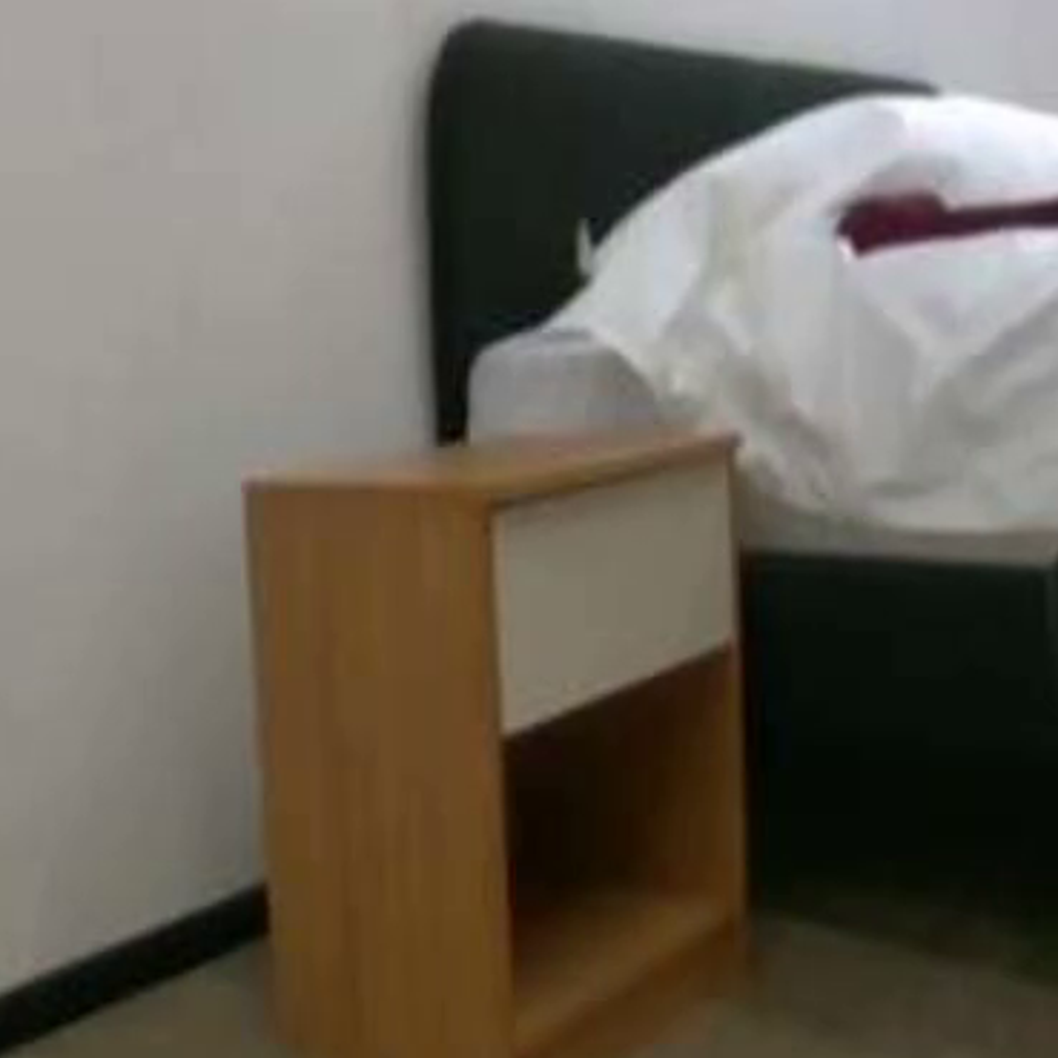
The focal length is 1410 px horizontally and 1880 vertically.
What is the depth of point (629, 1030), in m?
1.368
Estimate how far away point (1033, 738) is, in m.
1.339
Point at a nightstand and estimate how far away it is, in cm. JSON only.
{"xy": [497, 646], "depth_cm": 118.5}
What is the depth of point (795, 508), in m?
1.461
